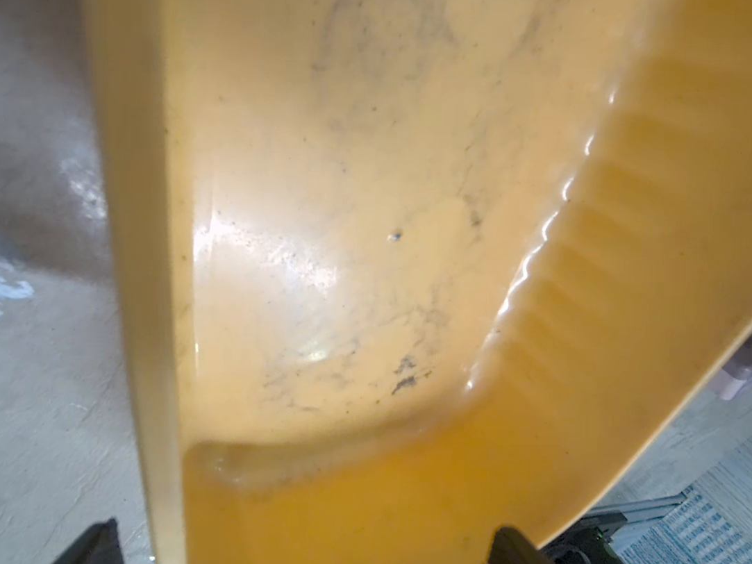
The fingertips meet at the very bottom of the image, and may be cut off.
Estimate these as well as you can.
Question: to reach the yellow tub located at column 494, row 129 do the jaws go right? Answer yes or no.
Answer: yes

